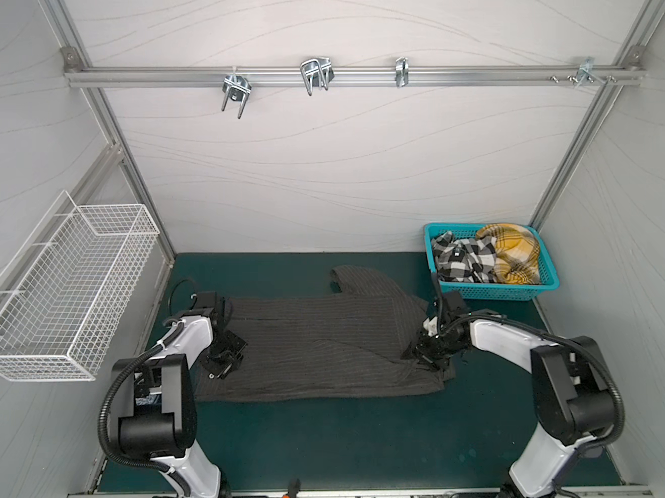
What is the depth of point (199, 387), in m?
0.92
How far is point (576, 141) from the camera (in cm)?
96.5
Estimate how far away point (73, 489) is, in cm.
78.7
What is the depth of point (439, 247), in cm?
113.7
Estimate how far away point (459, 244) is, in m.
1.14
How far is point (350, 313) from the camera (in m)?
1.09
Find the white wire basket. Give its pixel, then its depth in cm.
(65, 294), 72.0 cm
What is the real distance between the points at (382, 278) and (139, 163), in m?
0.77
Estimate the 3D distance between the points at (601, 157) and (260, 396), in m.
1.05
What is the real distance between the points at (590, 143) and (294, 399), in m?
1.00
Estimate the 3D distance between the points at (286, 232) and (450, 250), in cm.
52.1
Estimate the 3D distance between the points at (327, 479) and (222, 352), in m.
0.36
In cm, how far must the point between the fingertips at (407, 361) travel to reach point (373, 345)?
10.7
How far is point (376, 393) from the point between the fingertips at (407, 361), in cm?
11.6
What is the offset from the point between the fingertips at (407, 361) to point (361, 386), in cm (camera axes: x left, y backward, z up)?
12.2, 2.9, -5.6
